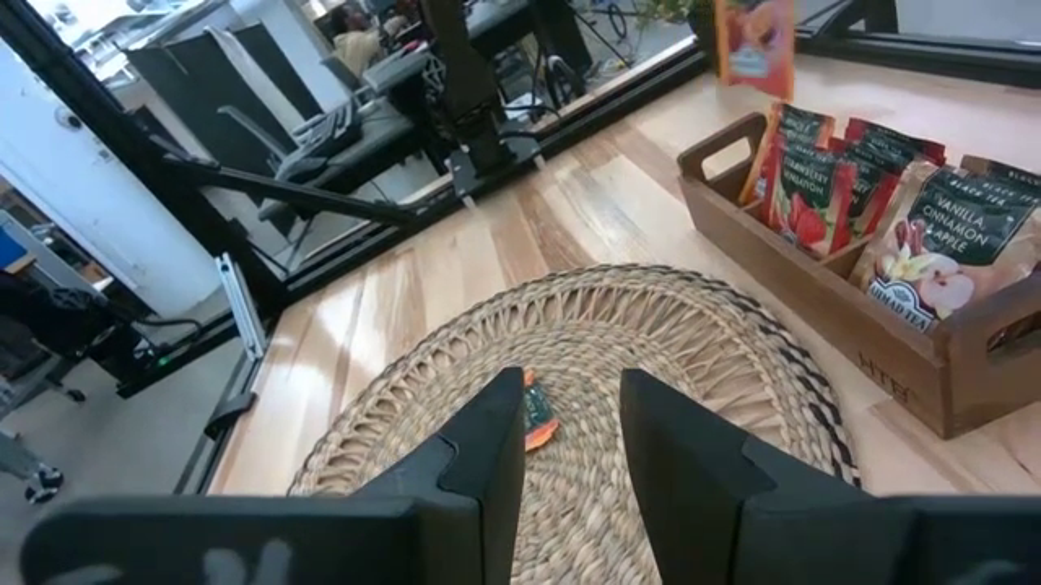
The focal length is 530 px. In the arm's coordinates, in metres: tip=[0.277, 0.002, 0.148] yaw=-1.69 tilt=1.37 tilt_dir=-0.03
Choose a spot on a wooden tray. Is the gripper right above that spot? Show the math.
Wooden tray: pixel (960, 384)
Going straight down, the gripper lands: below the picture
Gap right in the picture ≈ 0.115 m
Gap up in the picture ≈ 0.066 m
Picture right, in the arm's axes = (cos(yaw), sin(yaw)) = (cos(-1.69), sin(-1.69)) = (-0.119, -0.993)
Picture up, in the arm's axes = (-sin(yaw), cos(yaw)) = (0.993, -0.119)
Move = gap right × picture right + gap up × picture up = 0.115 × (-0.119, -0.993) + 0.066 × (0.993, -0.119) = (0.052, -0.122) m
New position = tip + move = (0.277, 0.002) + (0.052, -0.122) = (0.329, -0.120) m
Length of the move = √(0.052² + (-0.122)²) = 0.133 m
Lined up (within 0.02 m)? 0.133 ≥ 0.02, so no
